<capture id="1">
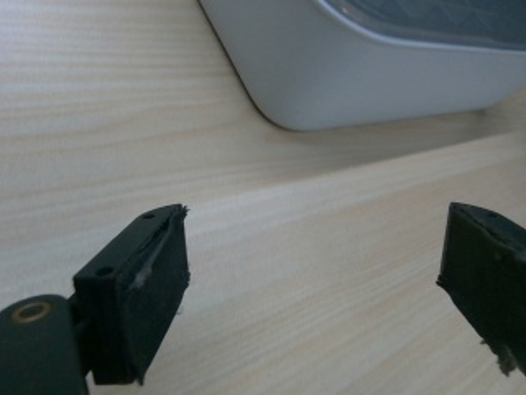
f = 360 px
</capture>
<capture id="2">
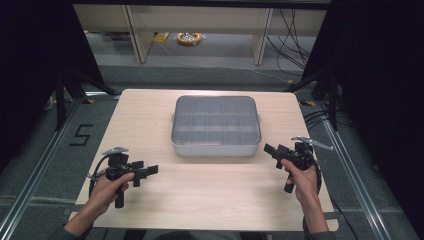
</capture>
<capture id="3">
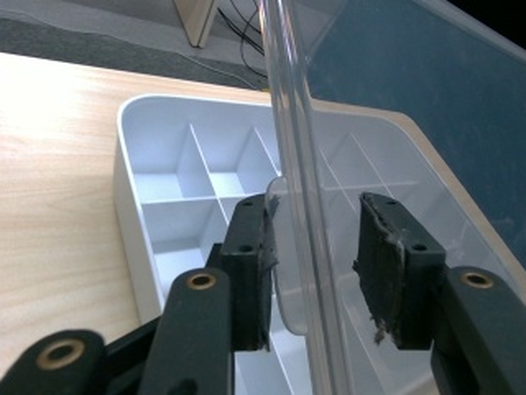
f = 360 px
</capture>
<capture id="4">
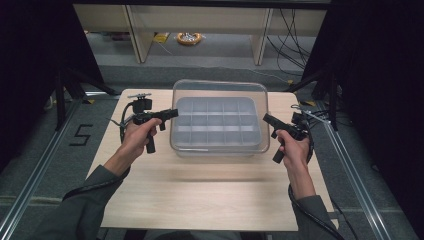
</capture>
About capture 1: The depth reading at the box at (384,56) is 17.1 cm.
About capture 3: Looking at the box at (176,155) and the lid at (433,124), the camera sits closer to the lid.
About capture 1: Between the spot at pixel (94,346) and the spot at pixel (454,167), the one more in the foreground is the spot at pixel (94,346).
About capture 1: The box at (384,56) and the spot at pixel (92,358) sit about 16.9 cm from each other.
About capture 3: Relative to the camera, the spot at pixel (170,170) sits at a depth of 32.1 cm.
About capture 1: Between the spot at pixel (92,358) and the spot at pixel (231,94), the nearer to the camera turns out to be the spot at pixel (92,358).
